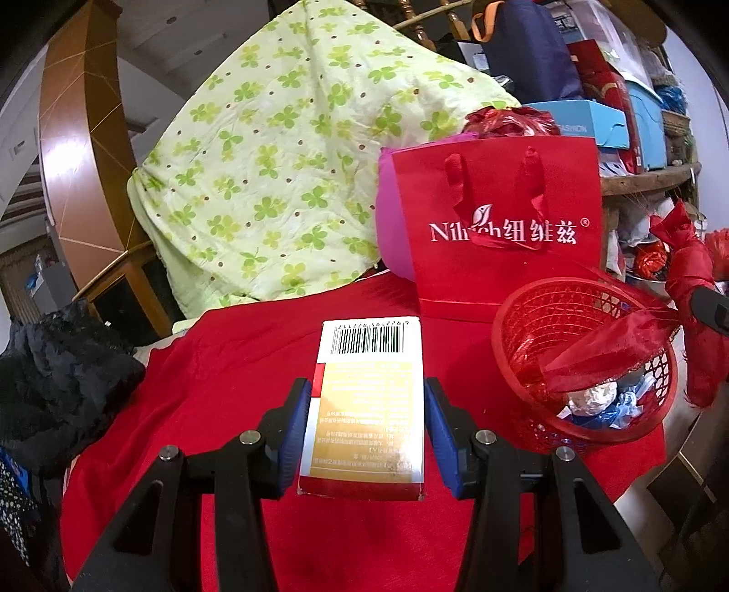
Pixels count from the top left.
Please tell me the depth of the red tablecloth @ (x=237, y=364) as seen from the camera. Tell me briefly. The scene depth at the red tablecloth @ (x=237, y=364) is 0.661 metres.
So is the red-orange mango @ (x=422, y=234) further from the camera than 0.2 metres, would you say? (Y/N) I don't see a red-orange mango.
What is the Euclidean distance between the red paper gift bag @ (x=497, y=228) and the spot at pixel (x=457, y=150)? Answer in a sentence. The real-world distance between the red paper gift bag @ (x=497, y=228) and the spot at pixel (x=457, y=150) is approximately 0.142 metres.
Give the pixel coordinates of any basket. (x=538, y=319)
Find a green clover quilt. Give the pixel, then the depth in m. (x=283, y=173), 0.973 metres
